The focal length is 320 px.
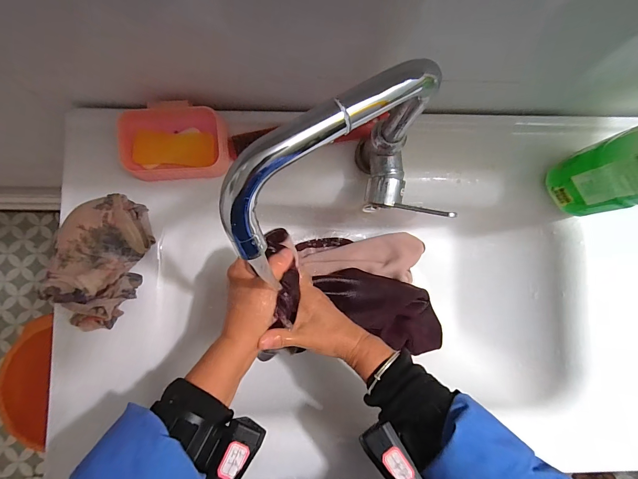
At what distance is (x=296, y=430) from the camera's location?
1.330ft

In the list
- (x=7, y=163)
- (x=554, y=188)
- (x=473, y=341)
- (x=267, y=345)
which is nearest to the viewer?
(x=267, y=345)

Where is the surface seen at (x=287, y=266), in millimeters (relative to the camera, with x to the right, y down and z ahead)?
(-34, 28, 335)

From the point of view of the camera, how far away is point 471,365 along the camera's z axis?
1.669 ft

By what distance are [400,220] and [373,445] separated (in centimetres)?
34.2

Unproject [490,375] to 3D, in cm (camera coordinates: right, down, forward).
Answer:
(26.6, 21.1, 49.1)

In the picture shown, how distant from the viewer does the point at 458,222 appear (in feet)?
1.740

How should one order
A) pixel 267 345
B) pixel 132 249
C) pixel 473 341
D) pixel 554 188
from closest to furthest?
pixel 267 345 < pixel 132 249 < pixel 554 188 < pixel 473 341

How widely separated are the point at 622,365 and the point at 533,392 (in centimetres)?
15.5

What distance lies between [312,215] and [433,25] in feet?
1.315

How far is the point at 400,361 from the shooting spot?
12.95 inches

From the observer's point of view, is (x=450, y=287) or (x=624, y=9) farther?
(x=450, y=287)

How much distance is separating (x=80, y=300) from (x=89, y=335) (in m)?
0.092

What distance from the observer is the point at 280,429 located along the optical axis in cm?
40.2

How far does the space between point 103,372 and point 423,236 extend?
507mm

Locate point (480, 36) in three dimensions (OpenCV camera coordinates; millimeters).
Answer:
(263, -330, 514)

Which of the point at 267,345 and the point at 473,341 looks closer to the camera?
the point at 267,345

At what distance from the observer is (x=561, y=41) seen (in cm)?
43.5

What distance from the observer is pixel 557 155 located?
429mm

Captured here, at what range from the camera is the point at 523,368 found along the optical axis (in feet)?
1.529

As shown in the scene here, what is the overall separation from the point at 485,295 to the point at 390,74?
0.429 m

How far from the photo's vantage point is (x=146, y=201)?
41.8 centimetres

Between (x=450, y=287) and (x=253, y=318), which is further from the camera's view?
(x=450, y=287)
